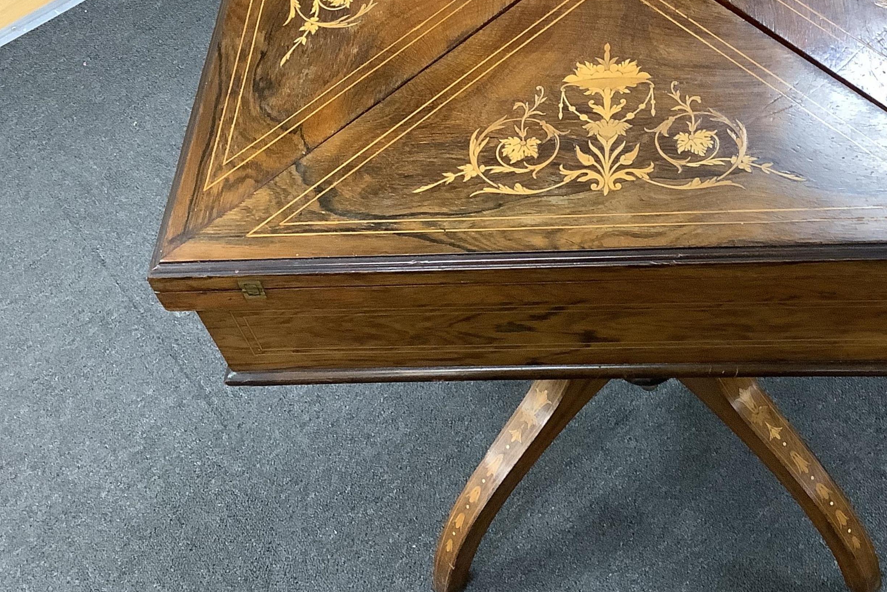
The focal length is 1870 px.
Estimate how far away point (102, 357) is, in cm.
159.3
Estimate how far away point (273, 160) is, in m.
1.23
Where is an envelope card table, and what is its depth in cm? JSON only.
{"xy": [627, 78], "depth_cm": 124.5}
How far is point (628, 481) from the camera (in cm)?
149.1
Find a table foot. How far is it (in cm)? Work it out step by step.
Pixel: (795, 473)
Endpoints: (719, 378), (880, 586)
Size in pixels = sqrt((880 - 719)**2 + (586 - 378)**2) = 263 px
True size ~ 19.4 cm
Depth = focal length * true size / size in pixels = 1870 * 19.4 / 263 = 137.9 cm
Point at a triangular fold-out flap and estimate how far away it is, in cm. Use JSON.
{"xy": [616, 148], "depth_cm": 120.8}
